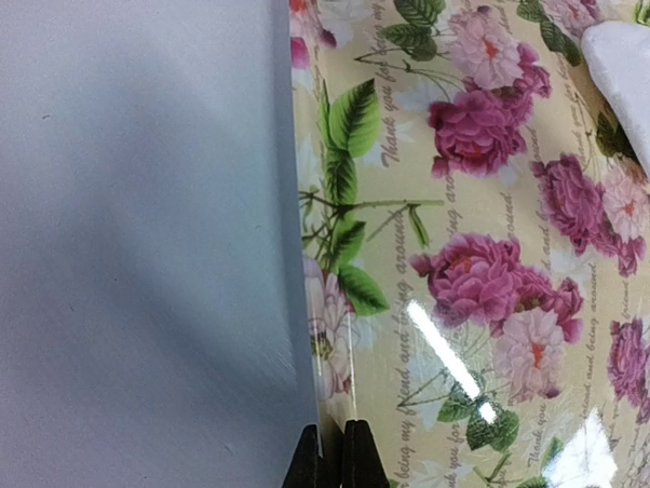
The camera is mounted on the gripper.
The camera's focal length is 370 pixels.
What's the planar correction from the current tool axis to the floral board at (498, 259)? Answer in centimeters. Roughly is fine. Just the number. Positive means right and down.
[5, -4]
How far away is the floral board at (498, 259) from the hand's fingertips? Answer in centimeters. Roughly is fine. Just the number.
7
